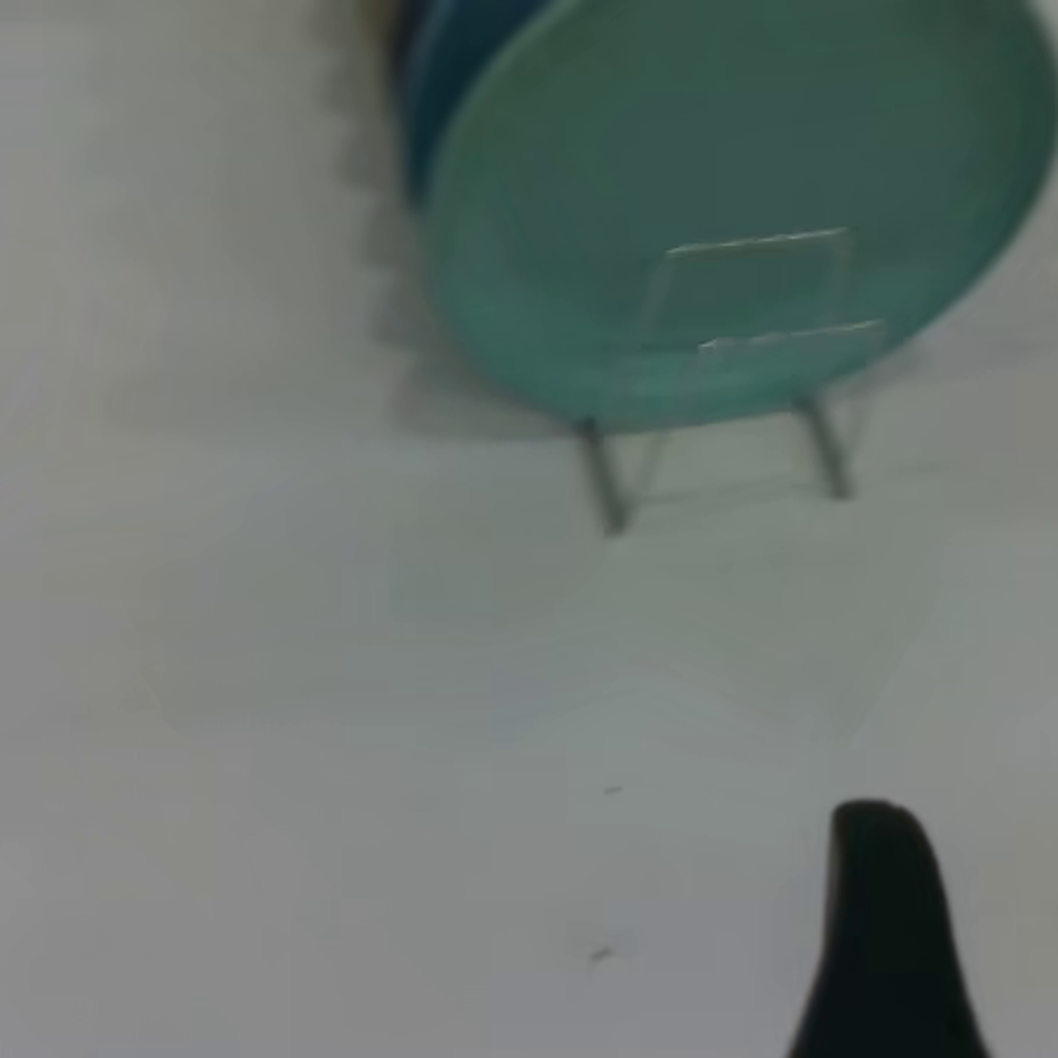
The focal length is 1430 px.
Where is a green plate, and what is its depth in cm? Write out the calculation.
Position in the image: (701, 204)
Endpoints: (424, 214), (1026, 214)
Size in pixels = 1026 − 424 = 602 px
Physical size ≈ 20.0 cm
Distance from the camera = focal length × physical size / size in pixels = 1430 × 20.0 / 602 = 47.5 cm
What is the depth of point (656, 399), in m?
0.521
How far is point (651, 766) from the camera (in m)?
0.470
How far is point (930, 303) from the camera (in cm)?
51.6
